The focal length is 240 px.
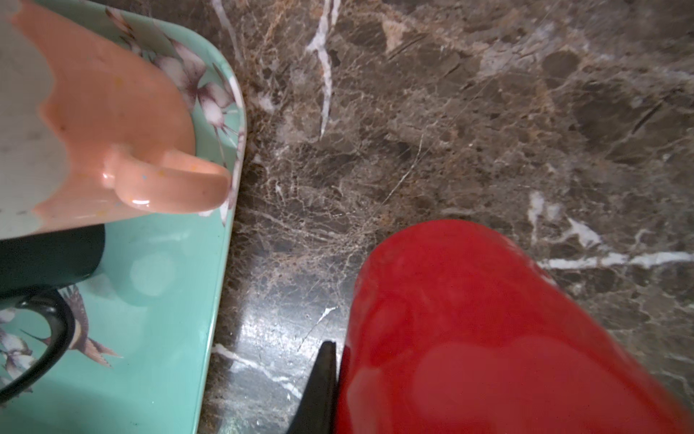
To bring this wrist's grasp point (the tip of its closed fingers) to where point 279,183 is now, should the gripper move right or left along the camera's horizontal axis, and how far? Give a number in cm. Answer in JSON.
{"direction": "left", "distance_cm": 4.1}

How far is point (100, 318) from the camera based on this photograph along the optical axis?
6.86 inches

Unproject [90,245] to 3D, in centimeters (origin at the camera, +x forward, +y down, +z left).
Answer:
(15.6, 1.9, 16.6)

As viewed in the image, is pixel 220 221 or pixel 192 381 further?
pixel 192 381

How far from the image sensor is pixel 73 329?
0.503 ft

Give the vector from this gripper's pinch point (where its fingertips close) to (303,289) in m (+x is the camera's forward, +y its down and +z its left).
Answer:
(0.062, -0.005, 0.027)

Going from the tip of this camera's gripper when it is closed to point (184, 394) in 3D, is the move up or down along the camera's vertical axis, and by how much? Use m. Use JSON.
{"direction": "down", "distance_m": 0.072}

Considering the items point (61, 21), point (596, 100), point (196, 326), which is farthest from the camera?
point (196, 326)

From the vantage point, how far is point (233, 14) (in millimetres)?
137

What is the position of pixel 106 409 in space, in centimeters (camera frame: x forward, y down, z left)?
(18.7, 14.1, 18.6)

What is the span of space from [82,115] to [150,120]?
1.18 inches

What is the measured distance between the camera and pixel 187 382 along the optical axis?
174mm

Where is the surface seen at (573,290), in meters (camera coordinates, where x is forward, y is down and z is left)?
(0.137, 0.040, -0.127)

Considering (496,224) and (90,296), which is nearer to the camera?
(496,224)

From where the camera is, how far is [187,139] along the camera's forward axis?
13.9 cm

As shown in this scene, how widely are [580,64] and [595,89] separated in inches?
0.54

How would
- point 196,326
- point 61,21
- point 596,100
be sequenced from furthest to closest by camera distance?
point 196,326 > point 596,100 > point 61,21

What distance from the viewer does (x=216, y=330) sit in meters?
0.169

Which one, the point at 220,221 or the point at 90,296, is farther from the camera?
the point at 90,296

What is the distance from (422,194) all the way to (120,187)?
138mm

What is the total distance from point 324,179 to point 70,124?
10.3 centimetres

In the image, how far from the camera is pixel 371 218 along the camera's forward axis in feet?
0.474

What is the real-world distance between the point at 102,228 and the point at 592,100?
0.296m

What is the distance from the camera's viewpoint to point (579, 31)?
11.9 cm

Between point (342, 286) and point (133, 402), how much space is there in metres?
0.185

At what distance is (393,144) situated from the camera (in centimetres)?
13.7

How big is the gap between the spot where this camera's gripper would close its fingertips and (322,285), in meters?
0.063
